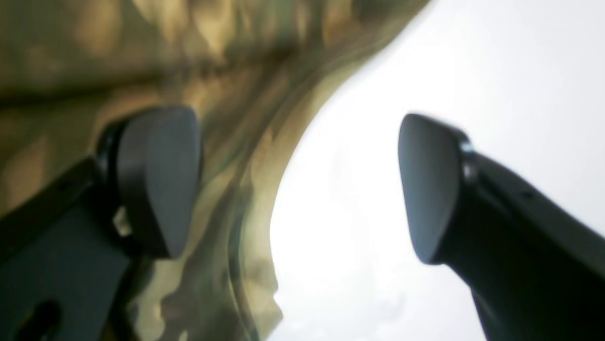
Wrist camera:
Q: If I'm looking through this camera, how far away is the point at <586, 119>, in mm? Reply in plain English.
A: The point at <586, 119> appears at a camera distance of 226 millimetres.
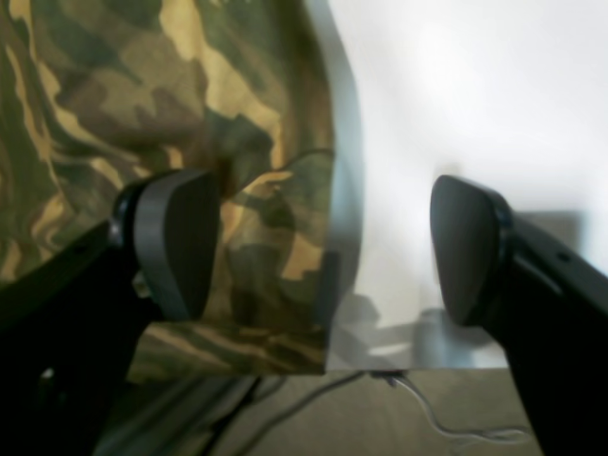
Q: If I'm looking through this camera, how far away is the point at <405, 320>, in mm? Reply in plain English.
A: The point at <405, 320> appears at a camera distance of 125 millimetres.
